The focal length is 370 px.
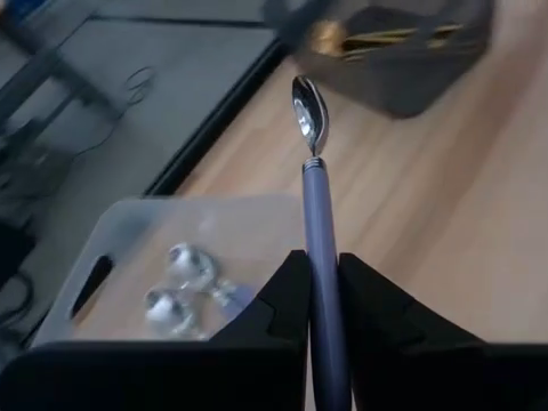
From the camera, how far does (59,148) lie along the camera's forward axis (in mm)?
2438

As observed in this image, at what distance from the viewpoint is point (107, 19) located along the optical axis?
326.9 cm

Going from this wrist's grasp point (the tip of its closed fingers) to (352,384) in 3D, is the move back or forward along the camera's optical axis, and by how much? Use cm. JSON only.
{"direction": "back", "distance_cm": 2.6}

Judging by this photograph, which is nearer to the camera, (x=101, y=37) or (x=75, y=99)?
(x=75, y=99)

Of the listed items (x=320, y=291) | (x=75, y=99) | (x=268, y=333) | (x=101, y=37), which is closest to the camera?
(x=268, y=333)

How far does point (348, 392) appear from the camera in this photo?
0.08 meters

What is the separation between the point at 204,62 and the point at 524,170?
2.10m

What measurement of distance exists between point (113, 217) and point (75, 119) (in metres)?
2.61

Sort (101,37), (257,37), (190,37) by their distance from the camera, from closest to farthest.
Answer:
(257,37) → (190,37) → (101,37)

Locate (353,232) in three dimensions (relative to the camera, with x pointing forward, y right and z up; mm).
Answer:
(276, 60, -20)

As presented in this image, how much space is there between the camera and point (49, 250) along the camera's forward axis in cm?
189.7

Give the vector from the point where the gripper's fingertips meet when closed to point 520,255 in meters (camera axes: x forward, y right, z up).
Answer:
(0.108, 0.135, -0.010)

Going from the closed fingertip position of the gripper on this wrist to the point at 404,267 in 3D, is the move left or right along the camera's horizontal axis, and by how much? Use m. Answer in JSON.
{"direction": "right", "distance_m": 0.072}

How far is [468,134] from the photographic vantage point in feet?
0.92

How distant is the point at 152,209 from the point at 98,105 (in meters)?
2.46

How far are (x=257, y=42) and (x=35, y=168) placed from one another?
1.63 m

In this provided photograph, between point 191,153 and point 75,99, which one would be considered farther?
point 75,99

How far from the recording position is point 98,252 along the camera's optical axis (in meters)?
0.33

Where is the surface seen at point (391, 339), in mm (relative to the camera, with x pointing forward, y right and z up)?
(60, 19, -22)

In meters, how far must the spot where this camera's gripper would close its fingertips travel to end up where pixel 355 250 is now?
0.17

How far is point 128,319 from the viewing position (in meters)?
0.33

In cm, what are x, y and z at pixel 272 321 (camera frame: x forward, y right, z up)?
(6.5, 0.0, -2.0)

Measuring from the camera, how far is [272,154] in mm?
358

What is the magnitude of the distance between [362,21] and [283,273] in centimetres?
41.9

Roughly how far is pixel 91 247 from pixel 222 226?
0.11m

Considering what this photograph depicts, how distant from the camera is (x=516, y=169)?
247mm
